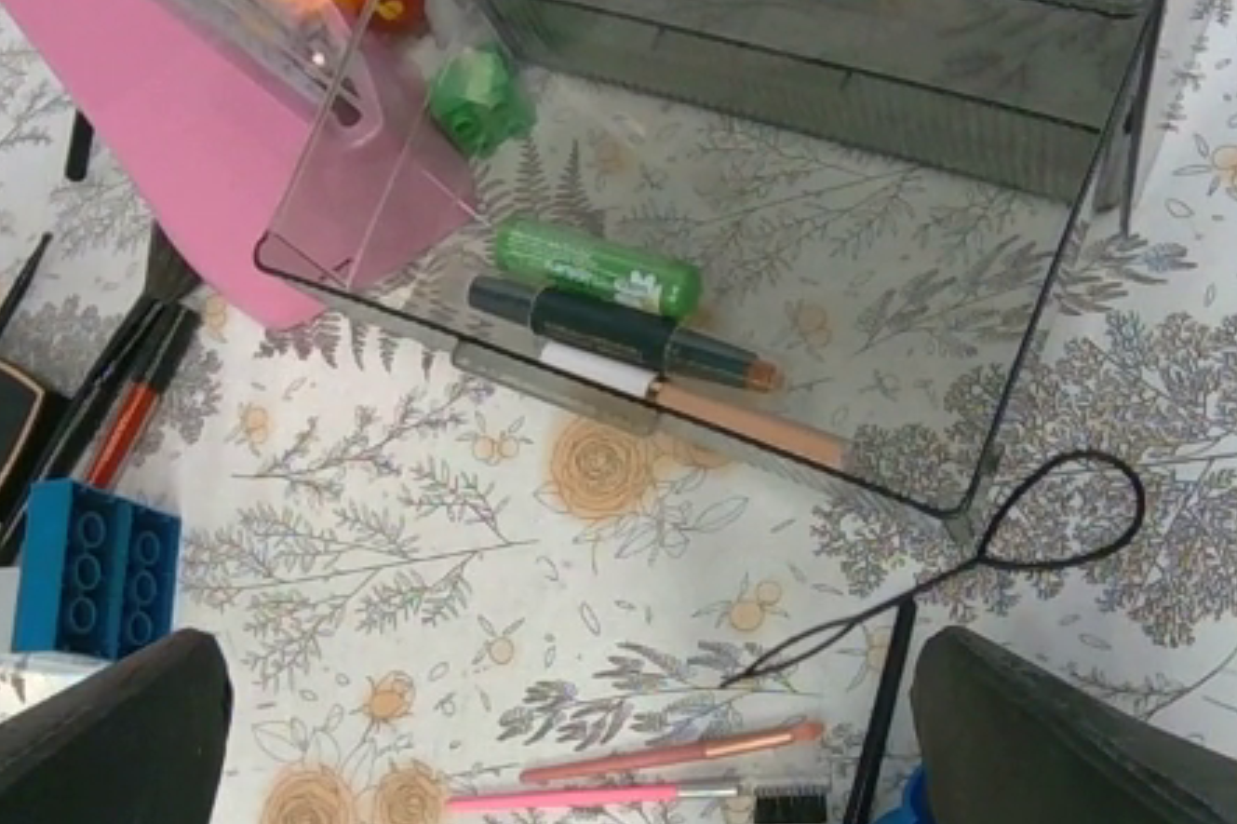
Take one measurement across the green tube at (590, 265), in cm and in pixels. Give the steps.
True size ≈ 7.1 cm
Edge pixels: (492, 243), (699, 291)
Apparent size = sqrt((699 - 492)^2 + (291 - 243)^2) = 212 px
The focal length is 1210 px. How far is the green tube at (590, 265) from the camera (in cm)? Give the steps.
Depth = focal length * true size / apparent size = 1210 * 7.1 / 212 = 40.5 cm
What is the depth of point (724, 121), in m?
0.45
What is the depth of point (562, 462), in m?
0.44
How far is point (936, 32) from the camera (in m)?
0.34
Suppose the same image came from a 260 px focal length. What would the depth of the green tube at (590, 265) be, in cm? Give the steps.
Depth = focal length * true size / apparent size = 260 * 7.1 / 212 = 8.7 cm
